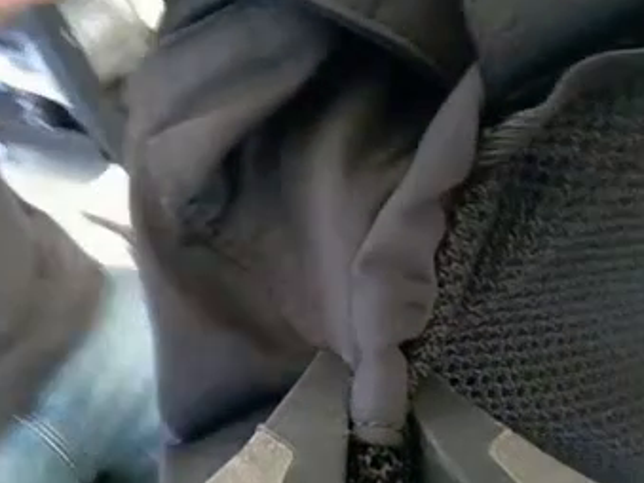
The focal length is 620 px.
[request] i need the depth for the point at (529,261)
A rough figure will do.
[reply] ~12cm
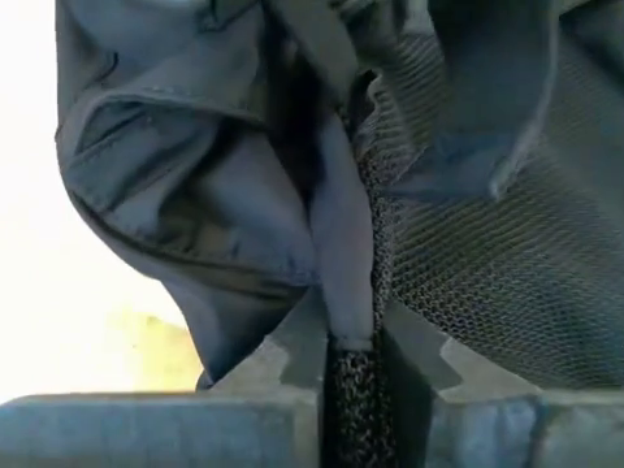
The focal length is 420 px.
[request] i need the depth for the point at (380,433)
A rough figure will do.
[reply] ~8cm
